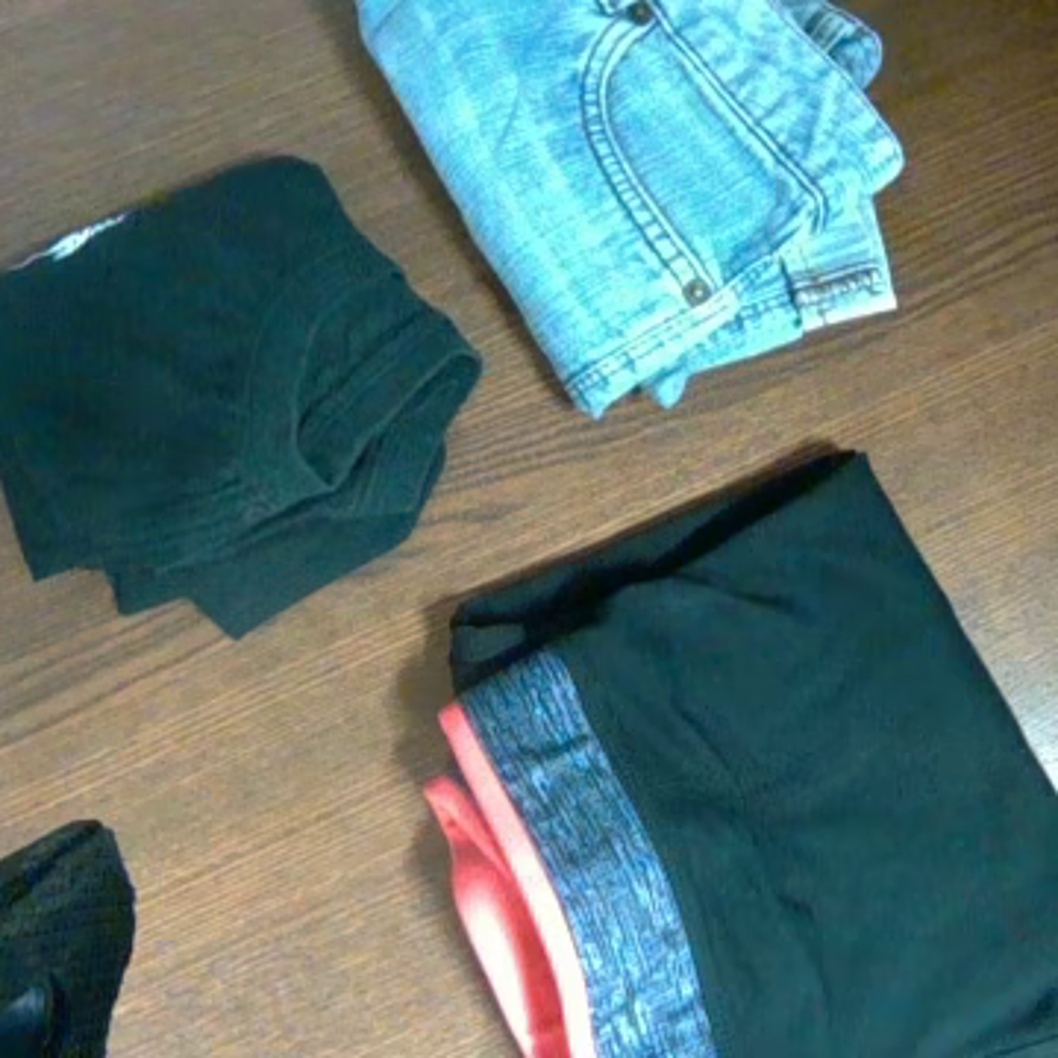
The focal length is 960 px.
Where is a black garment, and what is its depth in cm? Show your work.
Position in the image: (218, 371)
Edges: (7, 499), (436, 315)
Span in the image = sqrt((436 - 7)**2 + (499 - 315)**2) = 467 px
Physical span ~ 16.5 cm
Distance = focal length * physical span / span in the image = 960 * 16.5 / 467 = 33.9 cm
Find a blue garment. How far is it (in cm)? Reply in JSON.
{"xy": [662, 145], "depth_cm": 35.1}
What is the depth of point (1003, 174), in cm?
39.9
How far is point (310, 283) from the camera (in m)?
0.348
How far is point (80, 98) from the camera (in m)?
0.391
